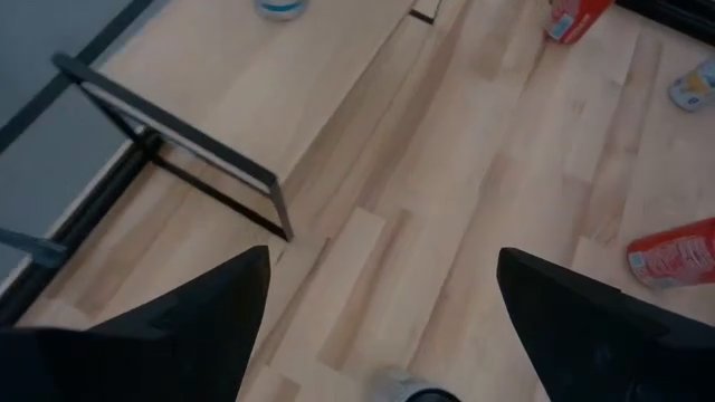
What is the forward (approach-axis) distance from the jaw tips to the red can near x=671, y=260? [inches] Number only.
9.9
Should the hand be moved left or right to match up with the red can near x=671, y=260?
right
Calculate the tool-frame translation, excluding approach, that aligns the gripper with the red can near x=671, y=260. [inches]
right 13.0, then down 5.3
